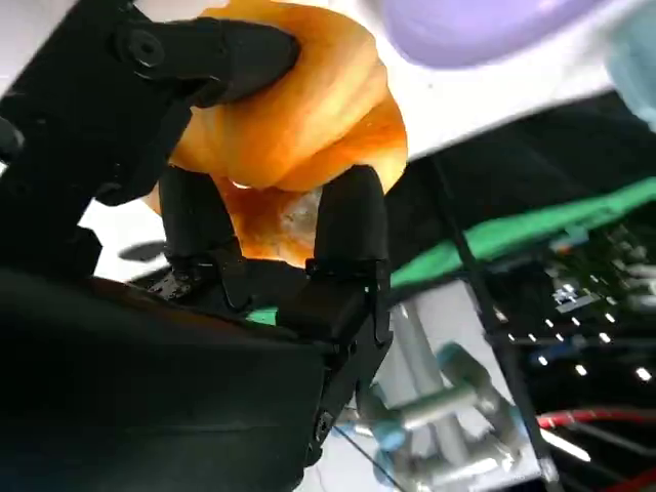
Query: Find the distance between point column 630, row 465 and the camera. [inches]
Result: 141.7 inches
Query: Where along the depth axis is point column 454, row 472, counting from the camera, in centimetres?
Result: 132.2 centimetres
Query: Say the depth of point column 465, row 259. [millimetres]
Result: 741 millimetres
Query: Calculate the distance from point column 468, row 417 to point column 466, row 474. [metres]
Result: 0.179 metres
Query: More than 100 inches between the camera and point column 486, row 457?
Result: No
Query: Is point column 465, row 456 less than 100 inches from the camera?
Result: Yes
